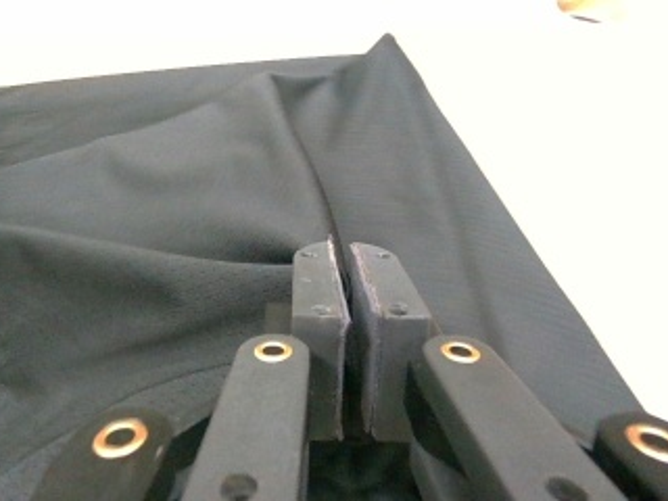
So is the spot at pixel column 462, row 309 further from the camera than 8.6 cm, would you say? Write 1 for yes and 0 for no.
1

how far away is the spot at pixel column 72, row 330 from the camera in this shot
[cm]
16.2

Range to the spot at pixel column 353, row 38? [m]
0.287

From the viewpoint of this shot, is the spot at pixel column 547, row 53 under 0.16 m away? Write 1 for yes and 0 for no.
0

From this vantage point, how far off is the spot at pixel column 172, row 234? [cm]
18.8

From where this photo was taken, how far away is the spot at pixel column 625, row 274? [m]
0.181

